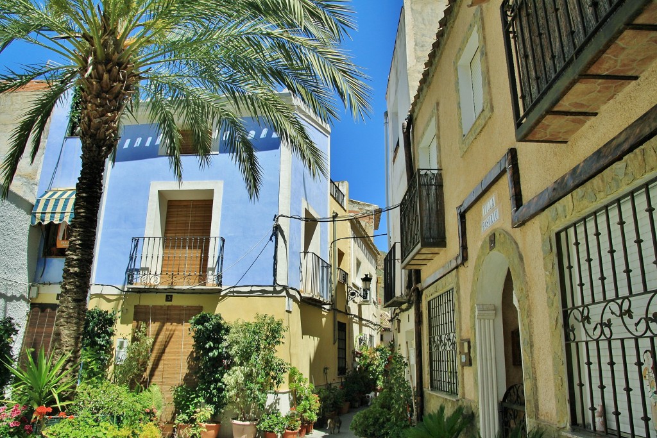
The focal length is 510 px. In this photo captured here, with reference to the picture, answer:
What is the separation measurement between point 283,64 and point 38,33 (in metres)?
3.83

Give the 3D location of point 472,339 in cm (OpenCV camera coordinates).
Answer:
(177, 148, 630)

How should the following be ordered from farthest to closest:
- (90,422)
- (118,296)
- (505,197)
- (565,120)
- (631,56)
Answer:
(118,296) → (90,422) → (505,197) → (565,120) → (631,56)

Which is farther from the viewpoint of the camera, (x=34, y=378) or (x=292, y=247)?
(x=292, y=247)

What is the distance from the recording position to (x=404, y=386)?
9.33 m

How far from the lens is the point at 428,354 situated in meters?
8.80

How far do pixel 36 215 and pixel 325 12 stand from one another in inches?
401

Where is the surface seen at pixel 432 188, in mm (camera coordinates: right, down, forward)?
(1632, -485, 8086)

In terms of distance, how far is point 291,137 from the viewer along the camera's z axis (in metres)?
9.49

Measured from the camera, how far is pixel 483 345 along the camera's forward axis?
20.1 feet

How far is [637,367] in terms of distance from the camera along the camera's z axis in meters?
3.22

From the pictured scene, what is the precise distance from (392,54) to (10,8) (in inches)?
385

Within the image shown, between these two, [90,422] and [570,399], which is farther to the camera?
[90,422]

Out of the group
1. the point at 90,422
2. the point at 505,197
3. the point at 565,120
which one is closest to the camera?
the point at 565,120

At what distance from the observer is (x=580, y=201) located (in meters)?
3.64

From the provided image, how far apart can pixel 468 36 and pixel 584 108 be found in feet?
11.3

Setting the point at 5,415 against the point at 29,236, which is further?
the point at 29,236

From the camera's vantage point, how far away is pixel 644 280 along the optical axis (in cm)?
301

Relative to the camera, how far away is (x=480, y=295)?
6203 mm

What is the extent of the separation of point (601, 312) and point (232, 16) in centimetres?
642

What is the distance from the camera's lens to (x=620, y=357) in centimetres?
354

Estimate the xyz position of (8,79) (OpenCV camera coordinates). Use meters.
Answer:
(-5.32, -2.31, 8.53)

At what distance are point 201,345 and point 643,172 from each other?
10.3 m
